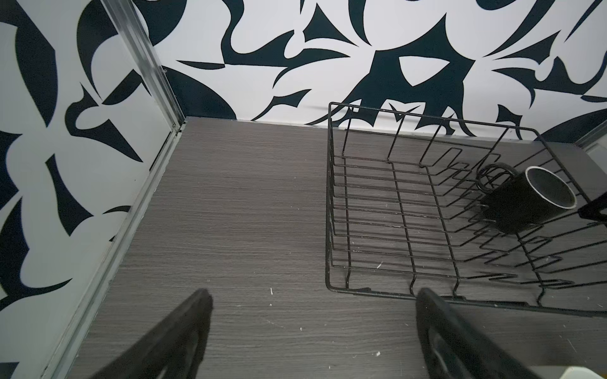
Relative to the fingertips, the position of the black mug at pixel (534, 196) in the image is higher.
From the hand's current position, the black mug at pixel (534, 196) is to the right.
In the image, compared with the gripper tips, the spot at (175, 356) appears lower.
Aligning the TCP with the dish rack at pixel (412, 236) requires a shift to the right.
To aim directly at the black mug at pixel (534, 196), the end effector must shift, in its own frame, down.
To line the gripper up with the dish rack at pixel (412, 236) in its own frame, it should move 20 centimetres to the right and 18 centimetres down.
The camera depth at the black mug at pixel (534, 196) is 34 centimetres.
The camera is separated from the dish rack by 41 centimetres.
